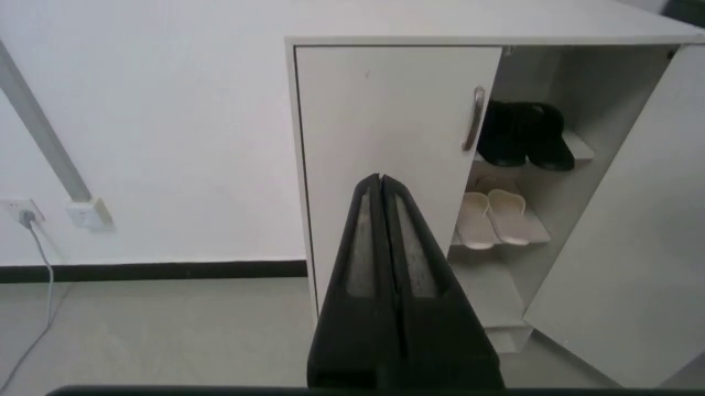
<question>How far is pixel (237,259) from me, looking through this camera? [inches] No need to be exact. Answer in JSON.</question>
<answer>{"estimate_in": 42}</answer>
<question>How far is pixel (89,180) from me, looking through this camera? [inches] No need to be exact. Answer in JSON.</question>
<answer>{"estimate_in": 35}</answer>
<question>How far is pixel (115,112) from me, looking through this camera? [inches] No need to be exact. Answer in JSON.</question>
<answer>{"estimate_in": 31}</answer>
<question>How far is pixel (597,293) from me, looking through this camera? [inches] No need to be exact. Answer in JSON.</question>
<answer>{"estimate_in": 29}</answer>
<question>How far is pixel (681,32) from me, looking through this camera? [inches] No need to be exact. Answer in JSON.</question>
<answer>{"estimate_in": 18}</answer>
